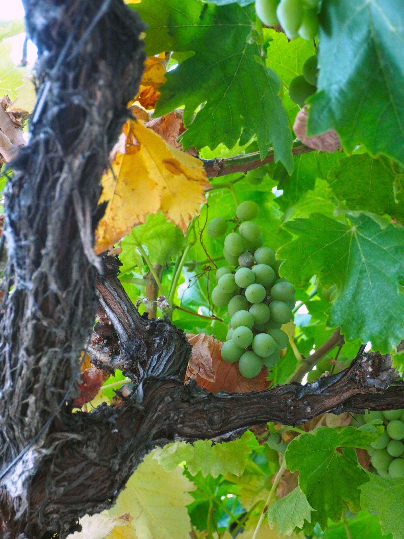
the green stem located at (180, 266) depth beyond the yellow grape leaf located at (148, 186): 18.4 centimeters
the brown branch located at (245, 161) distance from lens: 58.5 centimeters
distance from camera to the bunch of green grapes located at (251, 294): 59.1 centimeters
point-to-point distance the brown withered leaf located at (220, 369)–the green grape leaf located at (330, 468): 12.7 centimeters
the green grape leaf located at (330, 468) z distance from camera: 60.1 centimeters
